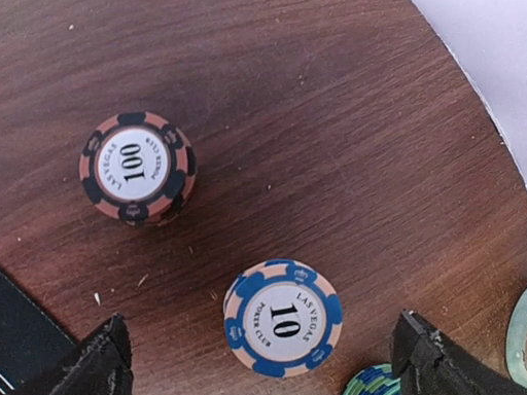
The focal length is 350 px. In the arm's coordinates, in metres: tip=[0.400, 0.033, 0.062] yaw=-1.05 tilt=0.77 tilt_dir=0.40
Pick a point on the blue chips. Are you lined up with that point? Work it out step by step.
Blue chips: at (282, 318)
Where the gripper would land if it went straight down: (261, 333)
Gap right in the picture ~ 0.007 m
Gap up in the picture ~ 0.004 m
Picture right, in the arm's axes = (cos(yaw), sin(yaw)) = (cos(-1.05), sin(-1.05)) = (0.498, -0.867)
Picture up, in the arm's axes = (-sin(yaw), cos(yaw)) = (0.867, 0.498)
Move = gap right * picture right + gap up * picture up = 0.007 * (0.498, -0.867) + 0.004 * (0.867, 0.498) = (0.007, -0.004) m
Goal = tip + move = (0.400, 0.033) + (0.007, -0.004) = (0.407, 0.029) m
Distance to move = sqrt(0.007**2 + (-0.004)**2) = 0.008 m
Lined up (within 0.02 m)? 0.008 < 0.02, so yes
